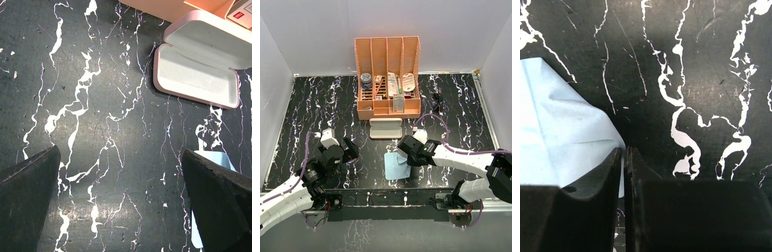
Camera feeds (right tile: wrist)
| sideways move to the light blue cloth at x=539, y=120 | Left by 7.3 centimetres. |
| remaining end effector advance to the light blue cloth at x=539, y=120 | 3.6 centimetres. |
